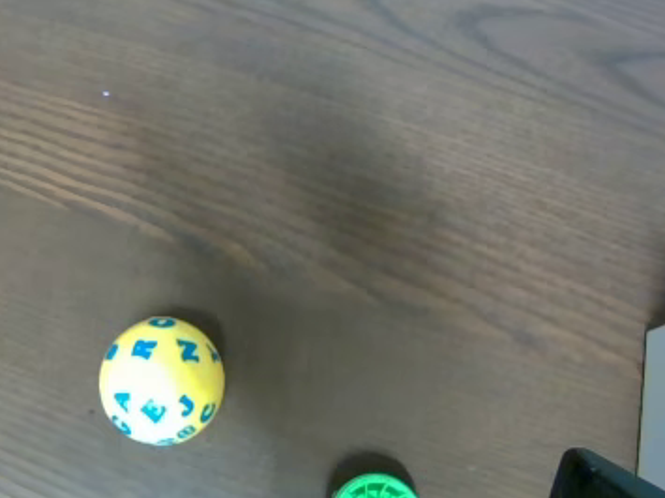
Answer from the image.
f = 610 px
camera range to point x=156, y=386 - 28.6 cm
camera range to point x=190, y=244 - 38.4 cm
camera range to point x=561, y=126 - 47.2 cm
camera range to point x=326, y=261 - 39.7 cm
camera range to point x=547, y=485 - 36.6 cm
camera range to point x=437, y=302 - 39.9 cm
